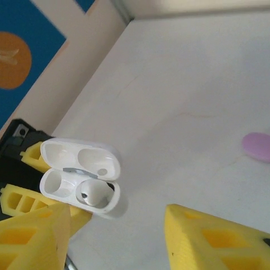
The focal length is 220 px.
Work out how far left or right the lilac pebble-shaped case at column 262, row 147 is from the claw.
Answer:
235 mm to the right.
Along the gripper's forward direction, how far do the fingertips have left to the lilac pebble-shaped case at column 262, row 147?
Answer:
239 mm.
